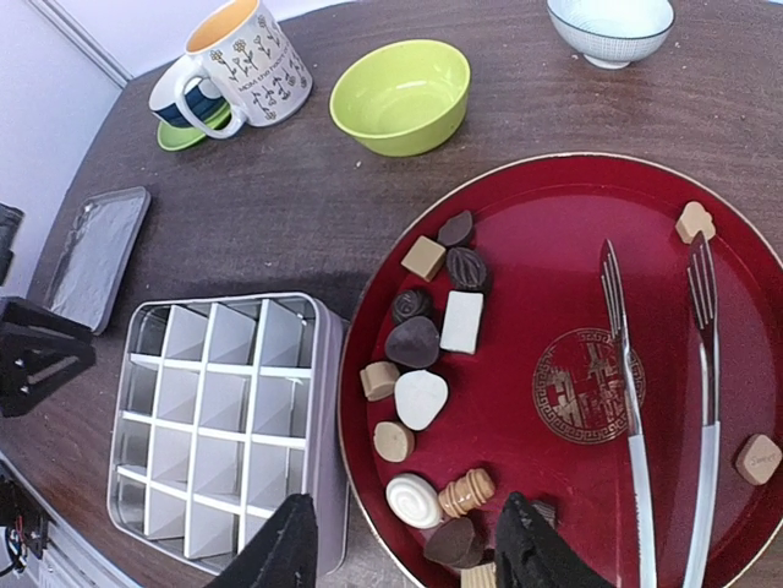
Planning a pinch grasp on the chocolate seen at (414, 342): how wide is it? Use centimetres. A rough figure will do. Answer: 3 centimetres
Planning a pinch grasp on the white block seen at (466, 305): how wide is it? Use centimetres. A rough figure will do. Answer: 2 centimetres
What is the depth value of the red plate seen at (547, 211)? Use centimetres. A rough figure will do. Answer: 27 centimetres
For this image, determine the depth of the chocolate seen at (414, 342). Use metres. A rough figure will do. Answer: 0.25 metres
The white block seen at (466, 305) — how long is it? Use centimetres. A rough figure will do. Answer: 4 centimetres
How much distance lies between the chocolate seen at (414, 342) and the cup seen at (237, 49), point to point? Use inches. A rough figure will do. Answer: 11 inches
